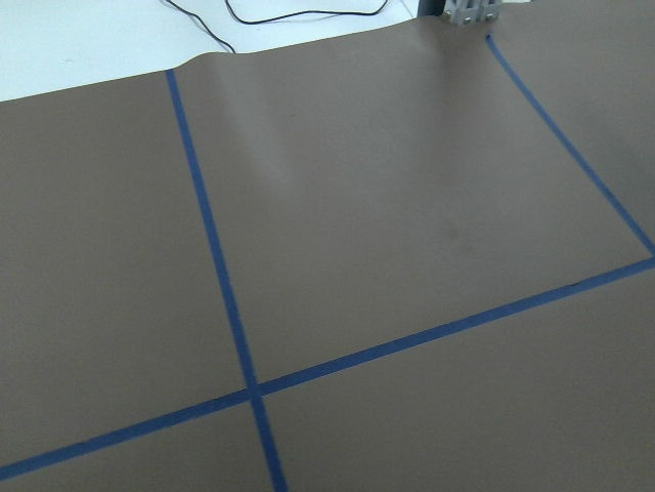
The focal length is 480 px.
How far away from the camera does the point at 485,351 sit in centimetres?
40.4

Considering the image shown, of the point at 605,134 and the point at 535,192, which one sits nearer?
the point at 535,192

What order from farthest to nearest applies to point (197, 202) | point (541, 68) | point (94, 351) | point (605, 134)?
point (541, 68), point (605, 134), point (197, 202), point (94, 351)

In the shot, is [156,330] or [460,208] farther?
[460,208]

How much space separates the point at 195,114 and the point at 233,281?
216 millimetres

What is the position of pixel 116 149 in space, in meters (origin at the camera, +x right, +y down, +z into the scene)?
(-0.225, -0.106, 0.506)

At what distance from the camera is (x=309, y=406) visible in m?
0.38

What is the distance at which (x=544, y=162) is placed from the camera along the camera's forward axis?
51.1 centimetres

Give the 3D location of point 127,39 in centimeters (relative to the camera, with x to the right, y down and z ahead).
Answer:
(-31.8, -33.2, 75.3)

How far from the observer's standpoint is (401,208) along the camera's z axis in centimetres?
47.7

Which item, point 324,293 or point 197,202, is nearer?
point 324,293

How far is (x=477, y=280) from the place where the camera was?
1.437 ft

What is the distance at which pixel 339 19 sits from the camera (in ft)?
2.59

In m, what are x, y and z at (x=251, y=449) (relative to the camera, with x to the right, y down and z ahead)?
(-0.058, 0.152, 0.361)

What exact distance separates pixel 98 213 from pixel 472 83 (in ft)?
1.45

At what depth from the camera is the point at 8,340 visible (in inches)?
15.72

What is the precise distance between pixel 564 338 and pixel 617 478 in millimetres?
111

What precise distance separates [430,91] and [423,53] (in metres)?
0.07

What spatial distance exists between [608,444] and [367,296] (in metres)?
0.22

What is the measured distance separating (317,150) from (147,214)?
186mm

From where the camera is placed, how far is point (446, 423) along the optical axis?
1.225 ft

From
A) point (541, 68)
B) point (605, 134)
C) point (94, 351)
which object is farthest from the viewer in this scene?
point (541, 68)

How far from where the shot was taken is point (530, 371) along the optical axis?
39.6cm
